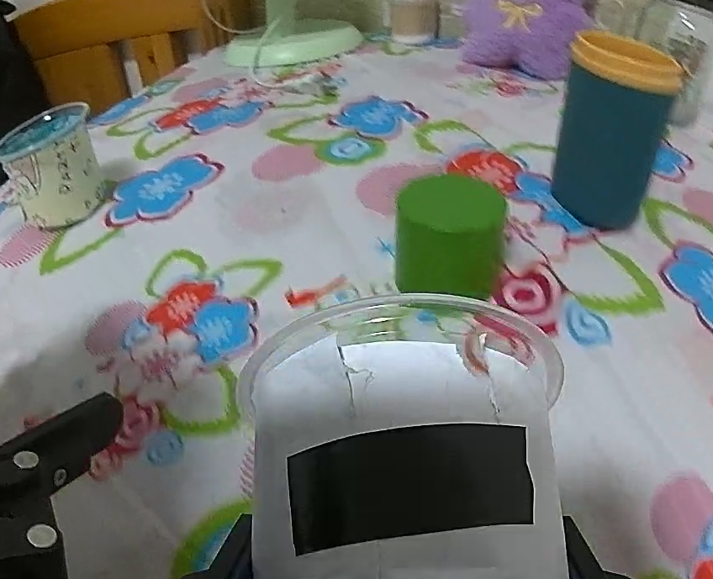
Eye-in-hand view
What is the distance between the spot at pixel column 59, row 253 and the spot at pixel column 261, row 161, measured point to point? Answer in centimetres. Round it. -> 15 cm
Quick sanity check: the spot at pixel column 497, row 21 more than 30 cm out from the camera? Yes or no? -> yes
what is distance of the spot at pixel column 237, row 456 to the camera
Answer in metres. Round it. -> 0.19 m
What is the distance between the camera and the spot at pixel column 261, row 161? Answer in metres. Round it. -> 0.36 m
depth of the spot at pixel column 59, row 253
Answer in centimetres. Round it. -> 31 cm
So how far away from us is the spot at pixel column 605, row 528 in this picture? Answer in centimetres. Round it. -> 15 cm
